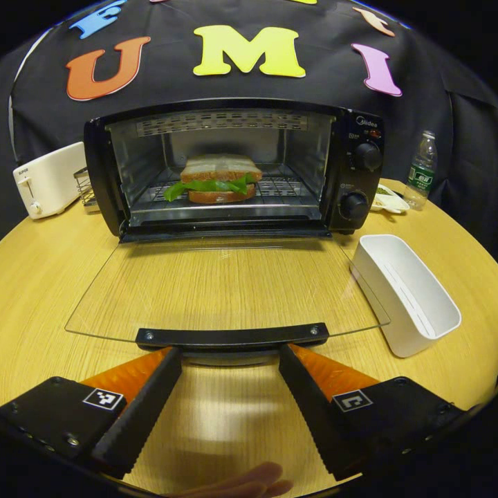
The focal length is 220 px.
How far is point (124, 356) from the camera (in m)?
0.15
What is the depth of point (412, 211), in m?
0.36
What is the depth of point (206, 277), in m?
0.23
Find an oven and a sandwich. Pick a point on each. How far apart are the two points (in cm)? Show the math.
Oven: pixel (310, 144), depth ~ 24.7 cm
Sandwich: pixel (218, 175), depth ~ 24.0 cm
Gap across the image ~ 13.3 cm
Depth gap = 24.7 - 24.0 = 0.7 cm
Distance = sqrt(gap across the image**2 + depth gap**2) = sqrt(13.3**2 + 0.7**2) = 13.3 cm
